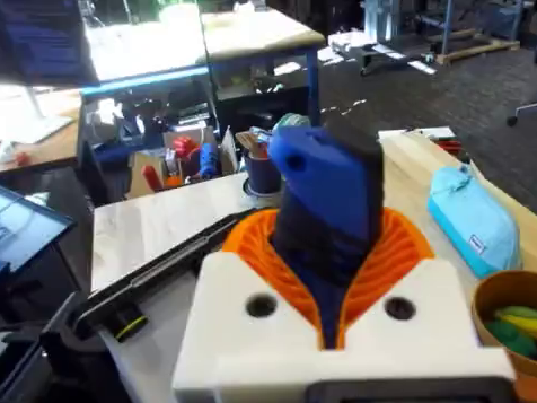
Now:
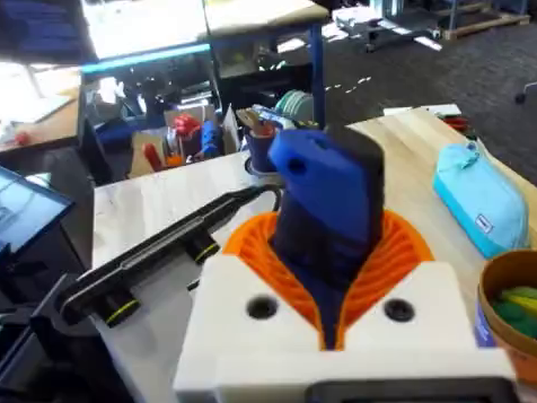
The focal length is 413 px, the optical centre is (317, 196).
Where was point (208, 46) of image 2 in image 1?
[206, 69]
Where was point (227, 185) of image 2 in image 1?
[226, 207]
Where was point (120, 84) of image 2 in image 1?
[118, 105]
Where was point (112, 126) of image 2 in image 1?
[110, 147]
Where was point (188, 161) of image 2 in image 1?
[187, 182]
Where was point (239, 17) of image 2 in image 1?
[238, 41]
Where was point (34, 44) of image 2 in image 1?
[37, 67]
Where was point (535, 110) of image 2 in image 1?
[526, 132]
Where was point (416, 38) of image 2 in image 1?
[410, 63]
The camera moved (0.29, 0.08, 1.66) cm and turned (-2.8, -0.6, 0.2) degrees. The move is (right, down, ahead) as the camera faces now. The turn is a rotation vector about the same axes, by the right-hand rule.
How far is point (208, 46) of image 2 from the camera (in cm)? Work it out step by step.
In image 1: (206, 69)
Lens distortion: small
Without the rotation = (206, 69) rotated by (2.8, 0.6, -0.2) degrees = (208, 47)
Parallax in y = 47 - 46 = 1 px, too small to triangulate
Depth: about 204.4 cm
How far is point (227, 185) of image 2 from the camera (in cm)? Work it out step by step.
In image 1: (226, 207)
Lens distortion: small
Without the rotation = (226, 207) rotated by (2.8, 0.6, -0.2) degrees = (231, 187)
Parallax in x = 231 - 227 = 4 px, too small to triangulate
Depth: about 80.3 cm
